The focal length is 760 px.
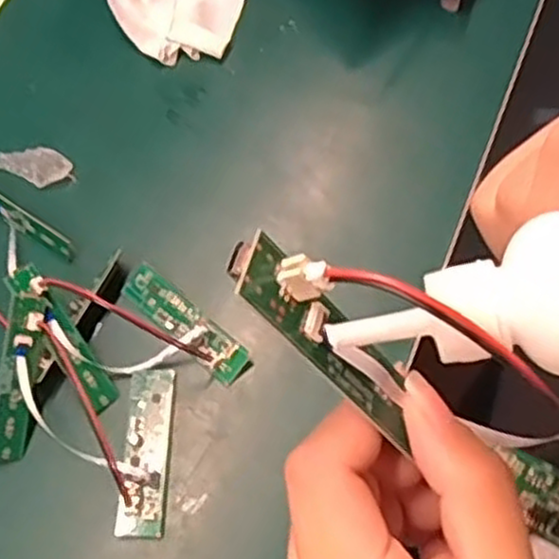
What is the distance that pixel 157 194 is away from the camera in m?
0.45

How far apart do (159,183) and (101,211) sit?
3.9cm

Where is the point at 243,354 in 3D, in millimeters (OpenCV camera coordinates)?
(-19, 40, 403)

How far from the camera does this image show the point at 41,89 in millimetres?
490

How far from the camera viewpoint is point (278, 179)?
0.46 metres

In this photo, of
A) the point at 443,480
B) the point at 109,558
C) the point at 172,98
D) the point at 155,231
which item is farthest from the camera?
the point at 172,98

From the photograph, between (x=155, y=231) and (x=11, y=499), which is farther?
(x=155, y=231)

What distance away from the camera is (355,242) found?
432 millimetres

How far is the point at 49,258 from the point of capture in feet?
1.45

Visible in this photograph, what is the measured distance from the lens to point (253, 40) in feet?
1.64

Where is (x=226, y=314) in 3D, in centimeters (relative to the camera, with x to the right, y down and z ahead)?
(-2.9, 1.9, 41.2)

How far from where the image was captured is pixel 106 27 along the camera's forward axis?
0.50 meters

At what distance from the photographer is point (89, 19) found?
0.51 meters

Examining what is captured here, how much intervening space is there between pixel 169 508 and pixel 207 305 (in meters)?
0.11

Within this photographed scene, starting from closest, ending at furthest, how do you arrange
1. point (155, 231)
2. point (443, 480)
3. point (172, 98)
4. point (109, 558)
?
point (443, 480)
point (109, 558)
point (155, 231)
point (172, 98)

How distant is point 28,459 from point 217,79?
0.26 metres

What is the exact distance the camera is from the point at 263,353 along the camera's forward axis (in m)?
0.41

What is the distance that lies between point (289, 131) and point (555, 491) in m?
0.31

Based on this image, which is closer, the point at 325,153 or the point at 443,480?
the point at 443,480

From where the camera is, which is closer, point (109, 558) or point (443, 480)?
point (443, 480)

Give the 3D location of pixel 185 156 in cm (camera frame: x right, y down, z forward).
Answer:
(-5.8, -7.6, 46.3)

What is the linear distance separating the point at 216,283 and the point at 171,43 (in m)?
0.17

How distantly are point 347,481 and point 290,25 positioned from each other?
1.298 feet
